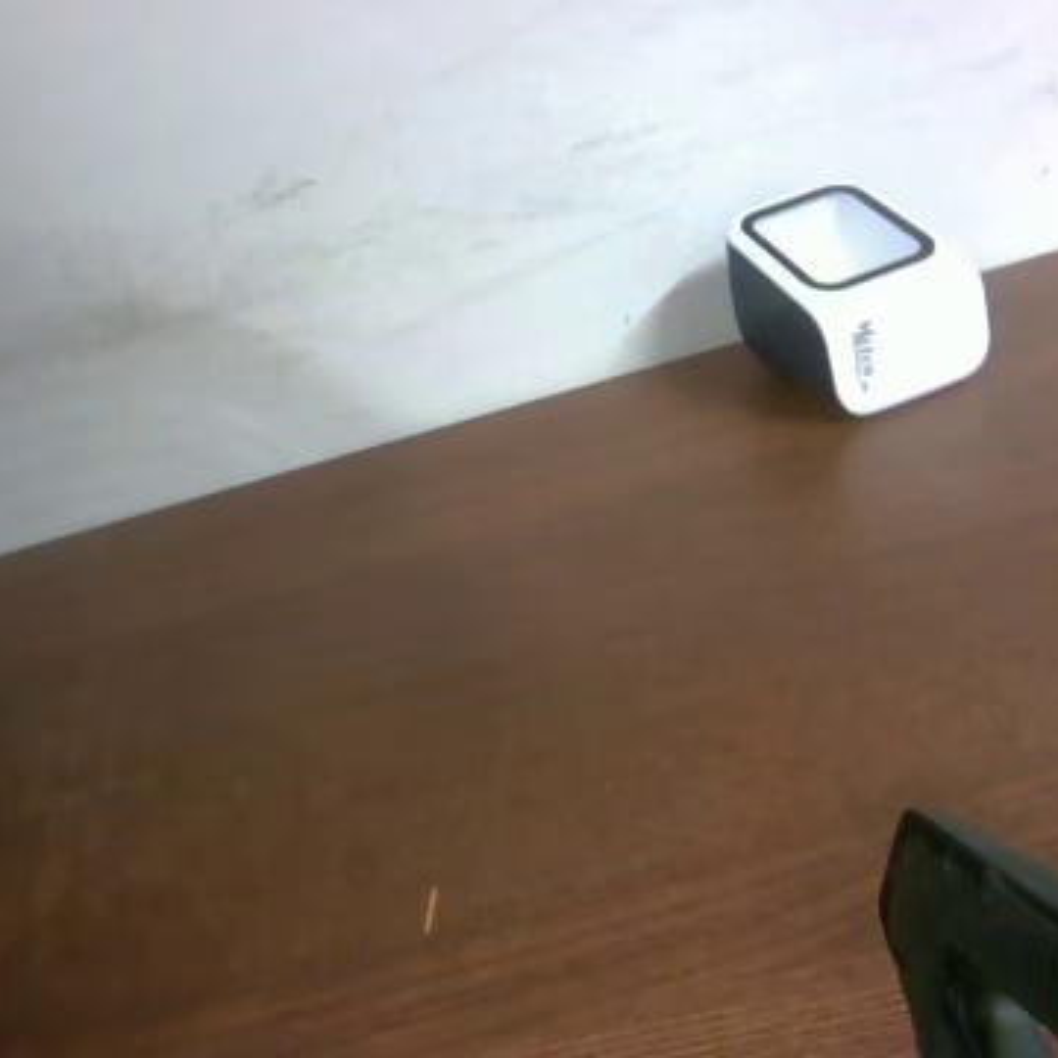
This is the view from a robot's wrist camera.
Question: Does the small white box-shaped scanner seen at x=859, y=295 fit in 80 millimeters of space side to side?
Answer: No

